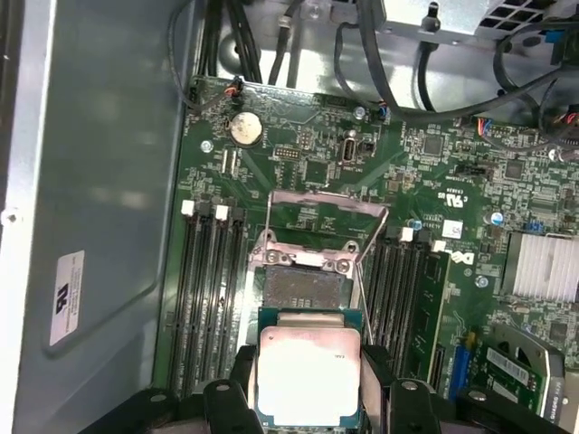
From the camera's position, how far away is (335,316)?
0.514 ft

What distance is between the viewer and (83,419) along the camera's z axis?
15.0 centimetres

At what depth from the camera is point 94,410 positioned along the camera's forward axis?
6.31 inches

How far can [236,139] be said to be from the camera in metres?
0.225

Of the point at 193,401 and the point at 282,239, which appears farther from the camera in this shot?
the point at 282,239

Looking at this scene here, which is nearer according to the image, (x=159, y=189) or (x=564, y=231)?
(x=159, y=189)

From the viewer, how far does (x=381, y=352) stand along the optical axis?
143mm

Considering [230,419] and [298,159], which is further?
[298,159]

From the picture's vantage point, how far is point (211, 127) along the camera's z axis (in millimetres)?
231

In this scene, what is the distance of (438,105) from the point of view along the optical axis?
0.246 meters

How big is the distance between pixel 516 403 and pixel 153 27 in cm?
20.0

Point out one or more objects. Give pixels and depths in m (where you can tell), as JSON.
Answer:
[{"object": "case wall", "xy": [99, 181], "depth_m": 0.132}, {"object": "open socket", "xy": [302, 288]}, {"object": "cpu", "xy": [308, 373], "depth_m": 0.151}]

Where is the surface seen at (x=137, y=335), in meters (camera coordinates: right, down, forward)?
(-0.088, 0.066, 0.208)

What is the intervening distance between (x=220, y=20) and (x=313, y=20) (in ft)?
0.207

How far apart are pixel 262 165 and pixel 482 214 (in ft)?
0.499

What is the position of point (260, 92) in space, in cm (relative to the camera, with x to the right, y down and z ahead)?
(-1.8, -8.4, 23.1)

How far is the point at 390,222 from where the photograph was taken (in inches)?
9.43

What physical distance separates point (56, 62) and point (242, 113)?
146 mm
